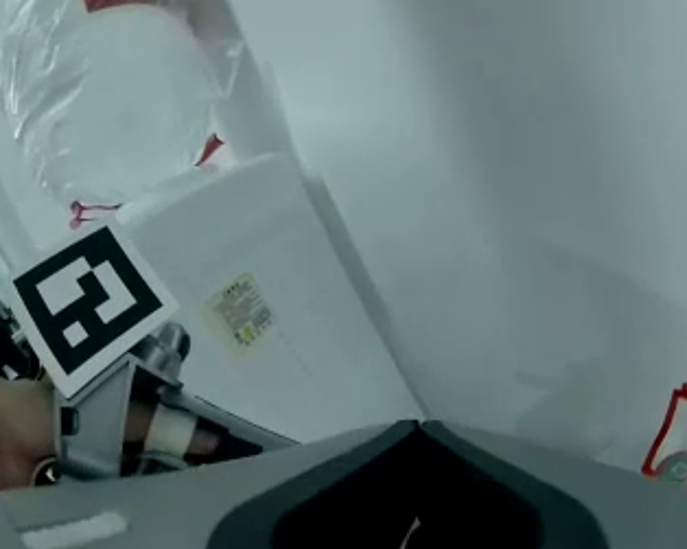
(1) Let me know the depth of point (283, 353). Use cm.
Solution: 38.0 centimeters
(2) Is point (495, 278) more distant from the camera than 80 centimeters? Reply YES or NO.
Solution: NO
(3) Tell me the distance from the viewpoint to point (296, 123). Use cm.
Solution: 40.5 centimeters
(4) What's the as-the-crow-flies distance from point (495, 278) to point (622, 222) (cm)?
Solution: 16.5 centimeters
(5) Which of the two, point (622, 222) or point (309, 346), is further from the camera?
Solution: point (309, 346)
(6) Please report the distance between the lens and point (243, 64). Use cm.
Solution: 38.2 centimeters
